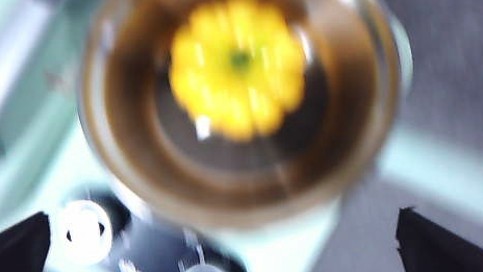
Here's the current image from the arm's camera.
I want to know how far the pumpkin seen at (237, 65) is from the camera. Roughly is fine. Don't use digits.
Twenty-six centimetres
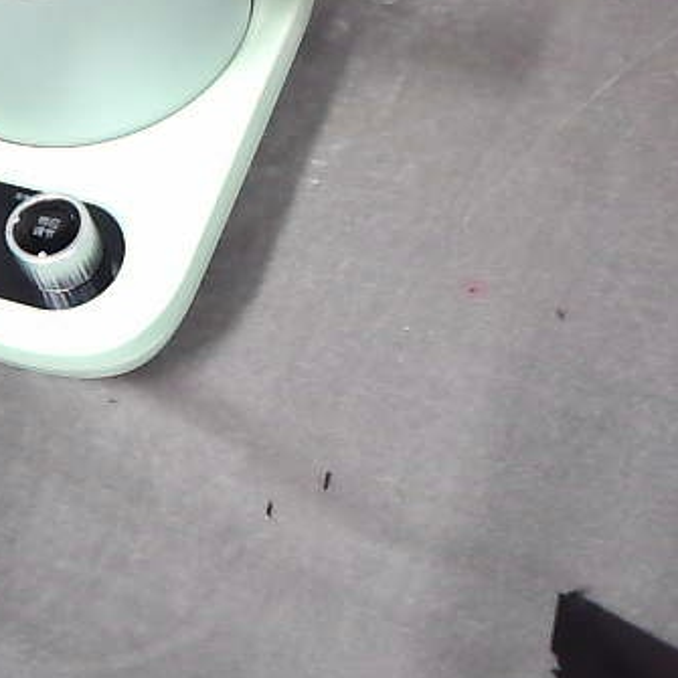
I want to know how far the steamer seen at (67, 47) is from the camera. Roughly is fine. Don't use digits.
Thirty-four centimetres
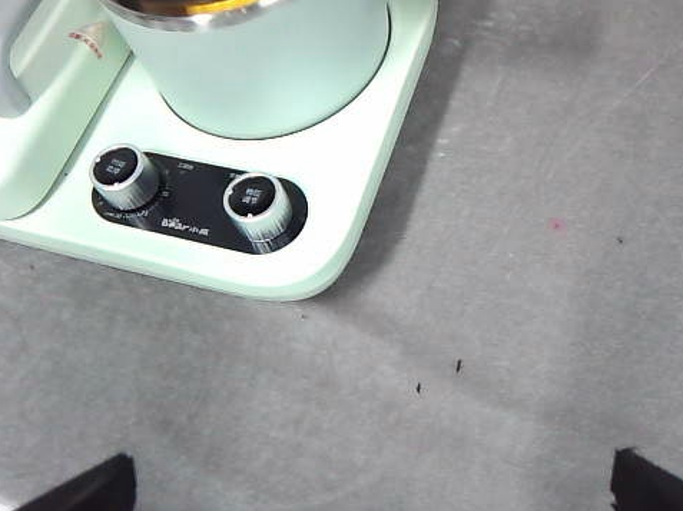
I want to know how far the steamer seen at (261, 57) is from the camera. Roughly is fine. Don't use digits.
Thirty-three centimetres
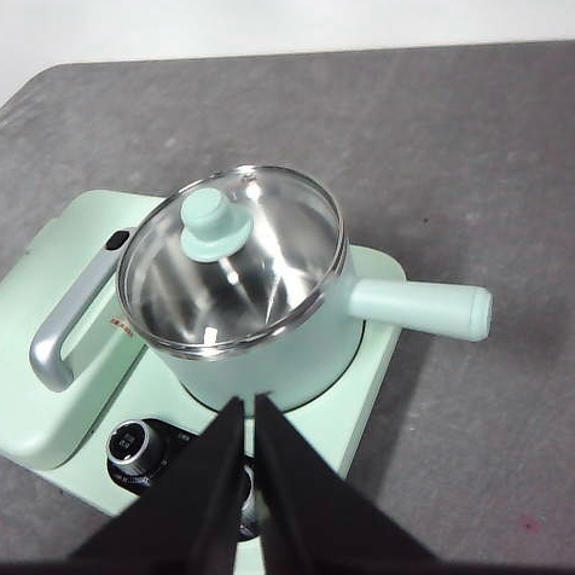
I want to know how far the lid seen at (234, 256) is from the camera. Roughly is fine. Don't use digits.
Thirty-four centimetres
